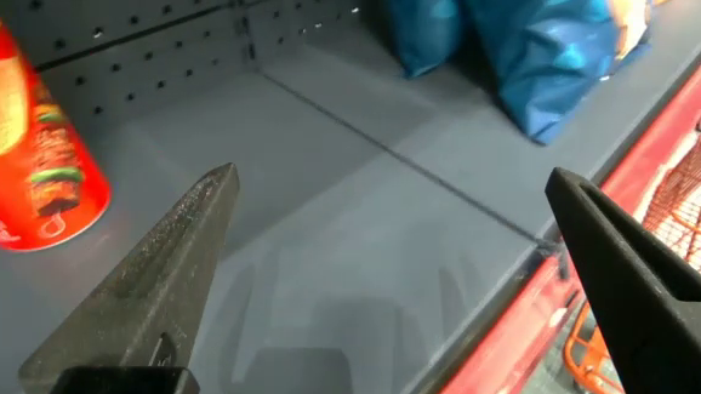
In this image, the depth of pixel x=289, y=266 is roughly 7.6 in.
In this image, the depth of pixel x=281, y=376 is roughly 6.2 in.
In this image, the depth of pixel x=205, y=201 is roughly 4.1 in.
